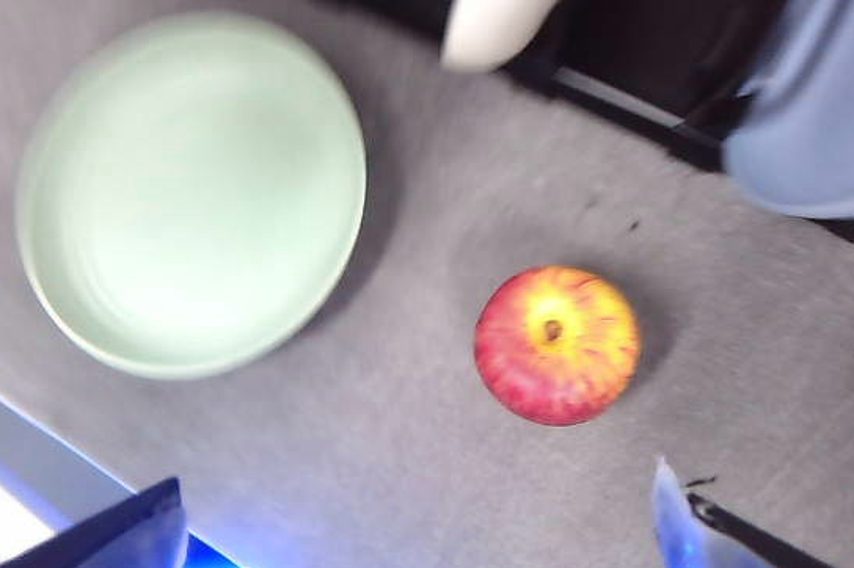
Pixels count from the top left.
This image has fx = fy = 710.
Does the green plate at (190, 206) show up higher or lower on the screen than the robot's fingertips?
In the 2D image, the green plate at (190, 206) appears higher than the robot's fingertips.

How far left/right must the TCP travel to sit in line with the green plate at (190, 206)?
Looks like 12.9 cm left.

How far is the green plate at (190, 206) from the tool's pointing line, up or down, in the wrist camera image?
You need 1.1 cm up.

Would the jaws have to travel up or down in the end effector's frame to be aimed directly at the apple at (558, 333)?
Move down.

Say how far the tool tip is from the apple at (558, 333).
It's 18.0 cm.

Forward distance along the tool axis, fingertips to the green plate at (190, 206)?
It's 28.2 cm.

